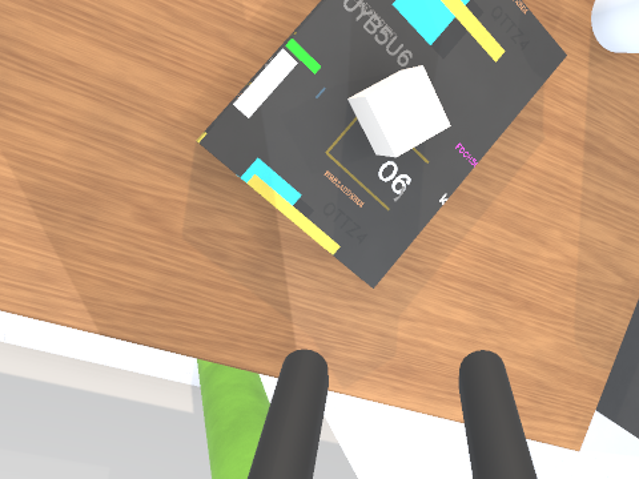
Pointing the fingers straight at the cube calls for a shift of 0.3 cm to the right and 1.7 cm up.
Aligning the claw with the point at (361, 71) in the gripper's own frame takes 2.4 cm to the left and 3.9 cm up.
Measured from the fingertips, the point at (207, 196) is 33.9 cm away.
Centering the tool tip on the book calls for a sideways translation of 4.9 cm to the left.
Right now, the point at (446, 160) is 34.4 cm from the gripper tips.
